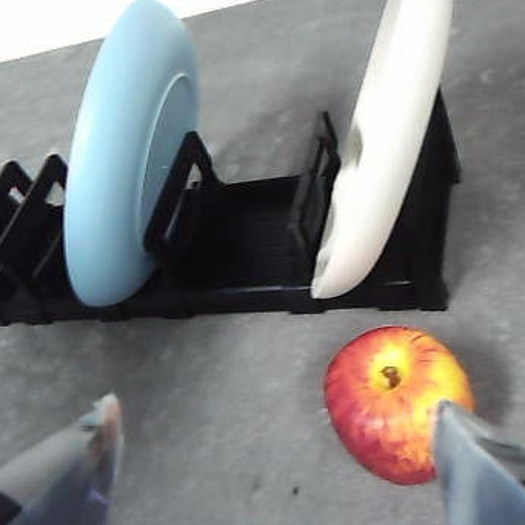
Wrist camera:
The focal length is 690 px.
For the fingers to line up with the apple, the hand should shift 55 mm to the right.
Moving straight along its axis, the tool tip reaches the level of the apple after 160 mm.
